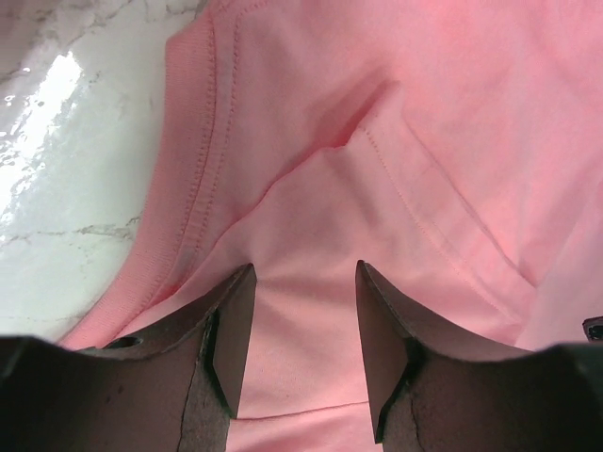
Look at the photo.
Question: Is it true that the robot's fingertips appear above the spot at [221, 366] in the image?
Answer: Yes.

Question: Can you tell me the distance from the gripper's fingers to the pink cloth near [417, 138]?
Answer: 3.0 in.

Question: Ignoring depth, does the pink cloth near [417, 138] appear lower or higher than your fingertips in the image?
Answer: Higher.

